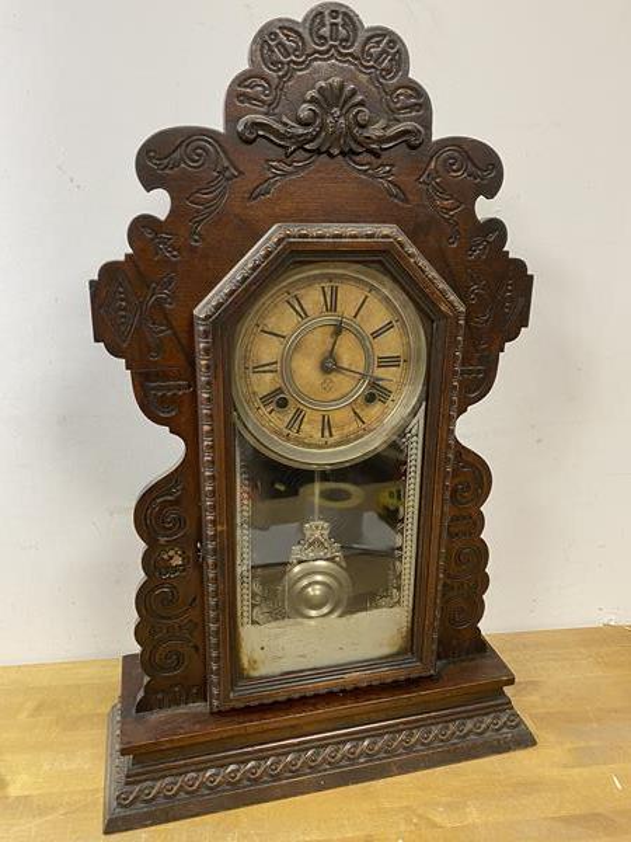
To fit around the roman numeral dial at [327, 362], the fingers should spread 0.152 metres.
